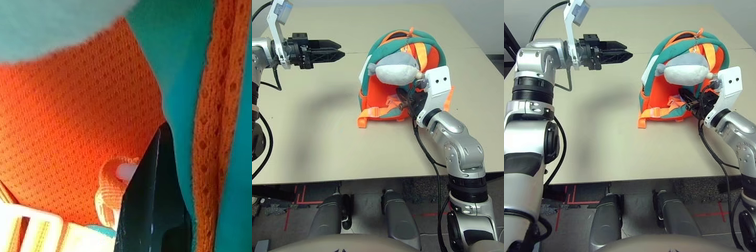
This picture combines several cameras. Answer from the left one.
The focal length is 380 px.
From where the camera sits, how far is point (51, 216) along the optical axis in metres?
0.159

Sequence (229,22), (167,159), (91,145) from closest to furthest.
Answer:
1. (229,22)
2. (167,159)
3. (91,145)

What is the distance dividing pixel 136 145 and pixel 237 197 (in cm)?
5.8

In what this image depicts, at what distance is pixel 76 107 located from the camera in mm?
135

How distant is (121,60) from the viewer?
0.118m

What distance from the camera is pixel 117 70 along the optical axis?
0.120 m

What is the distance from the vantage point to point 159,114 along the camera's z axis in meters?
0.122

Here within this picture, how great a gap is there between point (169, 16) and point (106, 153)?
7.8cm

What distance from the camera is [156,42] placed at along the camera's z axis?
73mm

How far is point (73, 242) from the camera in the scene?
16.2 centimetres

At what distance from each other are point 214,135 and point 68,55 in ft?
0.218

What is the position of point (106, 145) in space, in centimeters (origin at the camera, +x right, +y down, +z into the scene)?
(-0.7, 0.7, 13.8)

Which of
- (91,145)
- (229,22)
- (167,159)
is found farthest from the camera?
(91,145)

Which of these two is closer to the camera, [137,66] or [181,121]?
[181,121]

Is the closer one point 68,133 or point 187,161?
point 187,161

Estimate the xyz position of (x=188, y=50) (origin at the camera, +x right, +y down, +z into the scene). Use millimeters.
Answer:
(12, -14, 70)

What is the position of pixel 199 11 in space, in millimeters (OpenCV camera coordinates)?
(13, -21, 67)

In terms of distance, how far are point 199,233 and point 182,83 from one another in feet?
0.116

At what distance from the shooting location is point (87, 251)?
16.1cm

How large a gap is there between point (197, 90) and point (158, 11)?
17 millimetres

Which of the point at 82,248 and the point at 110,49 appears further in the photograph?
the point at 82,248

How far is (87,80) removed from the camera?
0.416 ft
